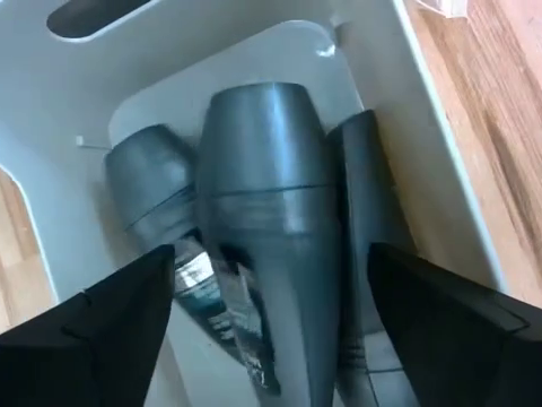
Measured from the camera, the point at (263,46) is 16.5cm away.
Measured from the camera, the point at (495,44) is 14.7cm away.
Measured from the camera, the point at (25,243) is 20.5cm away.
